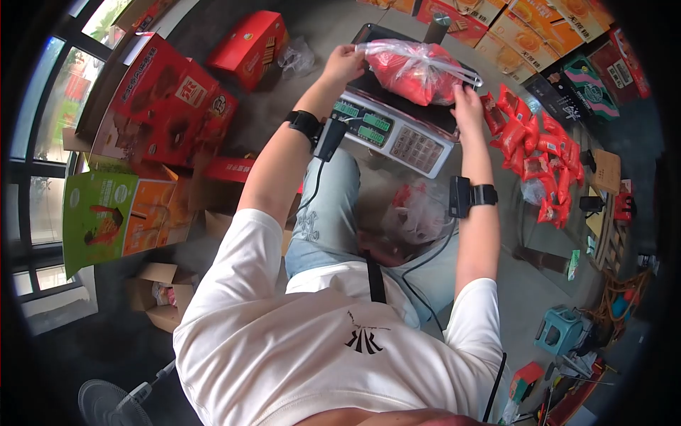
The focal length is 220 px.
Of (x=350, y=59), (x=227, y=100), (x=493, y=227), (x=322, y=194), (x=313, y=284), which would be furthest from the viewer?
(x=227, y=100)

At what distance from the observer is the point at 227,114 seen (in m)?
0.964

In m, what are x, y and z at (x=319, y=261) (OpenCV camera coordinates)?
(-0.048, 0.131, 0.519)

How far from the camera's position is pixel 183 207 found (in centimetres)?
89.4

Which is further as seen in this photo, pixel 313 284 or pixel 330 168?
pixel 330 168

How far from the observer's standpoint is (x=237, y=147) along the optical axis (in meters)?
1.147

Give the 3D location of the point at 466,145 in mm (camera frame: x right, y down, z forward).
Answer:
(235, -115, 341)

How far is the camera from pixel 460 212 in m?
0.322

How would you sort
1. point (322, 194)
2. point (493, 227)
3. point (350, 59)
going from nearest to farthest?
point (493, 227), point (350, 59), point (322, 194)

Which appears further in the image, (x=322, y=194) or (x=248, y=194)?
(x=322, y=194)

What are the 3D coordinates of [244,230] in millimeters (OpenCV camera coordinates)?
(-123, 30, 264)

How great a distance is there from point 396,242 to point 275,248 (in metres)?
0.759

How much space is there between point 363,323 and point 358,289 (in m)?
0.133

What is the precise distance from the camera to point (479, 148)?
1.044 ft

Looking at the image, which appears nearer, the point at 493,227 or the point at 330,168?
the point at 493,227

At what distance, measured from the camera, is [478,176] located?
321mm

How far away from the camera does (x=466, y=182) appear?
319 millimetres

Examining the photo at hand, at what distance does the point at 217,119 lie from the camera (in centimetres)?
88.8

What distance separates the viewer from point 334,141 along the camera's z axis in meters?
0.336

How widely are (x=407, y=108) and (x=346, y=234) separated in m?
0.347

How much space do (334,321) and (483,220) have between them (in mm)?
282

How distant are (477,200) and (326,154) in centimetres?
26.5

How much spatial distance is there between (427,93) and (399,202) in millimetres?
607
